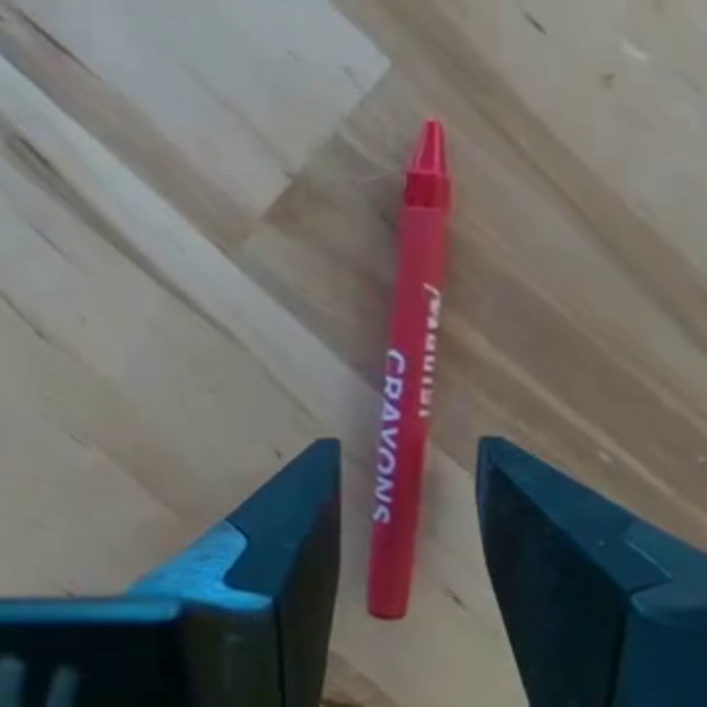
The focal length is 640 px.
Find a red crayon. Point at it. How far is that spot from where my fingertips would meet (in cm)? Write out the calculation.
Where the fingertips would meet: at (417, 461), depth ≈ 10.9 cm
Red crayon: at (399, 401), depth ≈ 11.0 cm
Ahead = object depth − fingertip depth = 11.0 − 10.9 = 0.1 cm
Right of the fingertips ≈ -0.3 cm
Down from the fingertips ≈ -1.0 cm
Straight-line distance = √(ahead² + right² + down²) = √(0.1² + (-0.3)² + (-1.0)²) = 1.0 cm
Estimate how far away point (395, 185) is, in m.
0.11
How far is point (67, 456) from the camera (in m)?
0.12
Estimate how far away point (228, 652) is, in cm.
4.3
